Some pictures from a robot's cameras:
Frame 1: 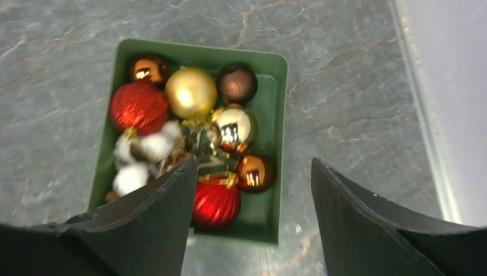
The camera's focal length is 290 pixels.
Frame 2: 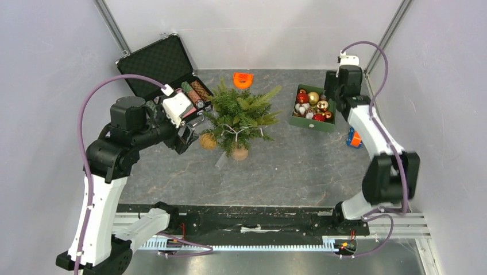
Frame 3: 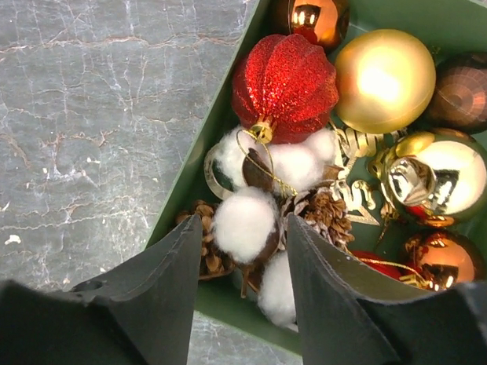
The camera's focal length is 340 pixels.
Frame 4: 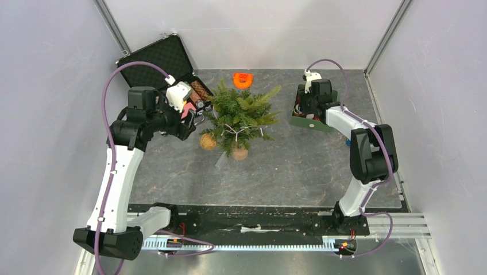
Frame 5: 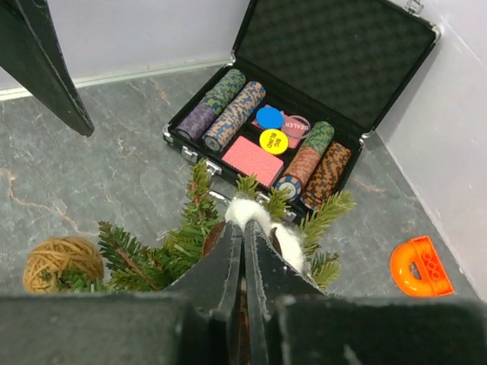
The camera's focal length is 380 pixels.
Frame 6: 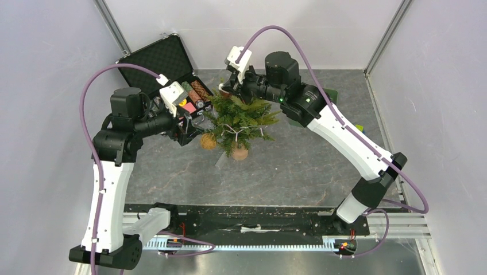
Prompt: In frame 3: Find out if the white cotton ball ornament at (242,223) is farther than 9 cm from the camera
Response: Yep

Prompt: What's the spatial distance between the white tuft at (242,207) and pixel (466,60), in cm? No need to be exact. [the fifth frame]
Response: That's roughly 55 cm.

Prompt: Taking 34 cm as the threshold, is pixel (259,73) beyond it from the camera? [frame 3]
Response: Nope

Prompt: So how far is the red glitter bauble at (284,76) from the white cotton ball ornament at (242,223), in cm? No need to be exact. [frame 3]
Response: Best guess: 7 cm.

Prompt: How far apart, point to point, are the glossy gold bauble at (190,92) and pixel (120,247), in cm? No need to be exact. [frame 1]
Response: Close to 25 cm.

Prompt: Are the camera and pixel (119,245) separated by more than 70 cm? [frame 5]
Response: Nope

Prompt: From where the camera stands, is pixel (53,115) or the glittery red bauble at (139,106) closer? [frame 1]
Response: The glittery red bauble at (139,106).

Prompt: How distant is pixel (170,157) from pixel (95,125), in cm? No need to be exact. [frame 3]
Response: Around 6 cm.

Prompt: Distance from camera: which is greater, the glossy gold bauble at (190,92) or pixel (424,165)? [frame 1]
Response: Pixel (424,165) is farther.

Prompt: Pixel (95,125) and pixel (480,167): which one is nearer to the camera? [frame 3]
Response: Pixel (480,167) is closer to the camera.

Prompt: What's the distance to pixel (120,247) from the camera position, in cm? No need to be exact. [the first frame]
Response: Around 7 cm.

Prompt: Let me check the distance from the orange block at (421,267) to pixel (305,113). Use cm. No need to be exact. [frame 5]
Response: About 33 cm.

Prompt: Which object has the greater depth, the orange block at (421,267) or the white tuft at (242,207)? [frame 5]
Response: It would be the orange block.

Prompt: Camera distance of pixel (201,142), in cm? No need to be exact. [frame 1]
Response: That's 33 cm.

